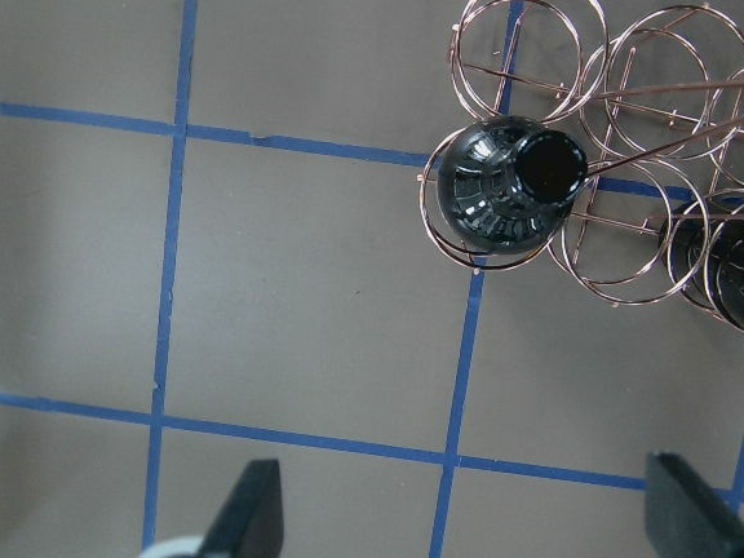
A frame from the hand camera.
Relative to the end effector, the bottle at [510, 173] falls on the right.
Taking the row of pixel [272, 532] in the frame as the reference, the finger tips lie above it.
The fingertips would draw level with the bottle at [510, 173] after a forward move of 5.8 cm.
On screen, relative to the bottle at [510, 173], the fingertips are lower.
